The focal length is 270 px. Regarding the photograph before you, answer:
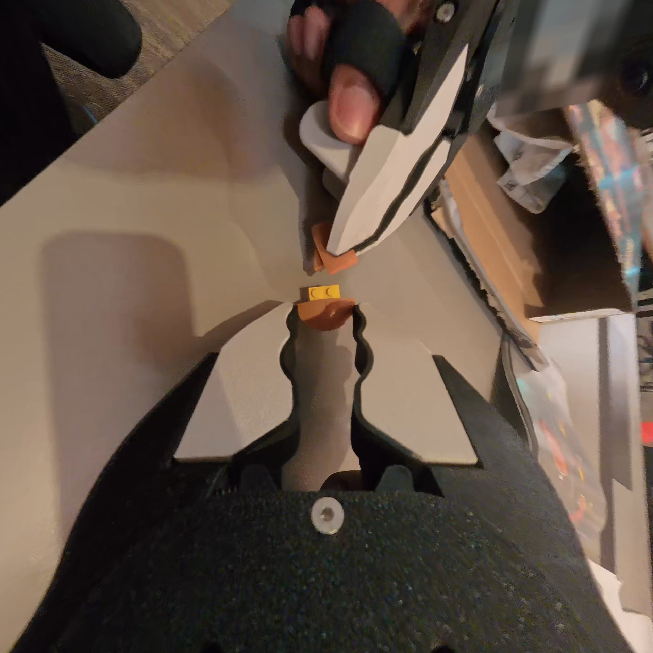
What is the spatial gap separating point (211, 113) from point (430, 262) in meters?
0.178

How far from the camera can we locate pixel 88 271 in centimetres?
10.8

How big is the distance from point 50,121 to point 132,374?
0.355ft

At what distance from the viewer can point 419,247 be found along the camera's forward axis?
8.70 inches

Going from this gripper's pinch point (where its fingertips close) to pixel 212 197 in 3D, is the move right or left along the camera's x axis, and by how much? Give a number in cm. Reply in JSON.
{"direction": "left", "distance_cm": 5.7}

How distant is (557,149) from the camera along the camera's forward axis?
0.812ft

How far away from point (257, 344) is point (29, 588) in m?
0.105

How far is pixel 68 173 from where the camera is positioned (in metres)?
0.110

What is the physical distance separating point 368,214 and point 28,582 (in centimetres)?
18.1

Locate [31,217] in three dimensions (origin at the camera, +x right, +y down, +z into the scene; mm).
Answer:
(-110, -41, 102)

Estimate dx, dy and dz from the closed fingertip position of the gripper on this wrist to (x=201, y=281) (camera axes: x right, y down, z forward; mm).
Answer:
(-59, -12, -14)

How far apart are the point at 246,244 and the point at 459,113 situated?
0.131 meters

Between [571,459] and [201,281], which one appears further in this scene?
[571,459]

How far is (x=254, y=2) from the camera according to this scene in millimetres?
170

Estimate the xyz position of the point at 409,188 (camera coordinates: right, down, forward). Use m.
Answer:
(0.045, -0.074, 0.146)

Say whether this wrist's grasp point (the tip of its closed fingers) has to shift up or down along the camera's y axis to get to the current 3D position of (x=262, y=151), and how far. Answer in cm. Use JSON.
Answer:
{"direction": "up", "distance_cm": 9.2}

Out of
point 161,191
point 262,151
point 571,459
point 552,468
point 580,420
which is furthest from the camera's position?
point 580,420

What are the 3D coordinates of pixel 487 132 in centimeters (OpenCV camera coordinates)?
(18.4, -22.2, 31.3)

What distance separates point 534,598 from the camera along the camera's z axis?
0.135 feet

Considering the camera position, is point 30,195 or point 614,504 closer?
point 30,195

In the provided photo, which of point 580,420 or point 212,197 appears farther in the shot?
point 580,420

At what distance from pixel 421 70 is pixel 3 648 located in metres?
0.234

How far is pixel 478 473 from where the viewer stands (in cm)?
6.1

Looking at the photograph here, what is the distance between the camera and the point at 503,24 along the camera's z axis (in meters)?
0.113

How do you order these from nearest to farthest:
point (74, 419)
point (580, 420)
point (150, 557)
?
1. point (150, 557)
2. point (74, 419)
3. point (580, 420)

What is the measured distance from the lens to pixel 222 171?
14.4 centimetres

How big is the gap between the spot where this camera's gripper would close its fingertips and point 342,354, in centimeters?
3.6
